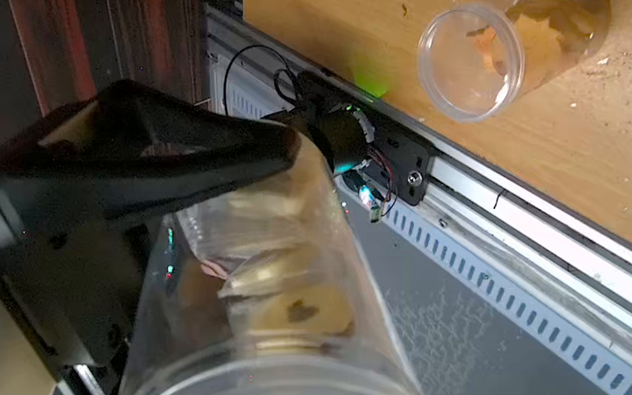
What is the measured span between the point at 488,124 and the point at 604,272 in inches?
5.54

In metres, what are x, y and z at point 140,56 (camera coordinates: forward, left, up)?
(0.665, 0.244, 0.182)

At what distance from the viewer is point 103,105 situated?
16.3 cm

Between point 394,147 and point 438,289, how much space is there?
0.157 meters

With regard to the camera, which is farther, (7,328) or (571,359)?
(571,359)

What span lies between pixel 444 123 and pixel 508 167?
69 mm

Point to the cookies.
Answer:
[287, 311]

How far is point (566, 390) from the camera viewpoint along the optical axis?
18.86 inches

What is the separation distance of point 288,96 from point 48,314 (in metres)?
0.488

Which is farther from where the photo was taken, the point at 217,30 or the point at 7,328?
the point at 217,30

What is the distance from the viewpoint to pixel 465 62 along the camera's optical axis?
30.6 centimetres

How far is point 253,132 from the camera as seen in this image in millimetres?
147

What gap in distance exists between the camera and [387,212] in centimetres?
57.2

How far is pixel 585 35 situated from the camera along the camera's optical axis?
1.096 ft

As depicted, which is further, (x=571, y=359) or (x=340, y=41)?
(x=340, y=41)

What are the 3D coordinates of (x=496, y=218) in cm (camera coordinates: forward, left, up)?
(47.3, -16.2, -1.8)

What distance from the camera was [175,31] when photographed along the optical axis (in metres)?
0.685

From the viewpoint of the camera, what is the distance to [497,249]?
0.479m
